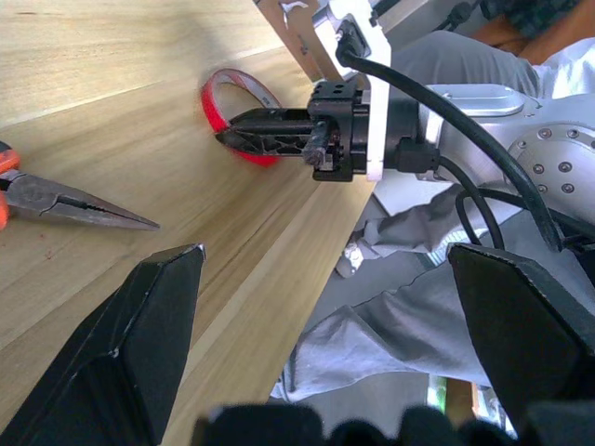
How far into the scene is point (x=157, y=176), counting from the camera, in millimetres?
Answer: 218 mm
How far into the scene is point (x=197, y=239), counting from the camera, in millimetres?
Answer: 220 mm
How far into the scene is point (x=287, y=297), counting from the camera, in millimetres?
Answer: 255 mm
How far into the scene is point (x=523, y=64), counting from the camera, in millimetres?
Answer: 861 mm
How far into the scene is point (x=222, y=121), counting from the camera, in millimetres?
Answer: 266 mm
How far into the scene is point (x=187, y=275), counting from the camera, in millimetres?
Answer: 91 mm
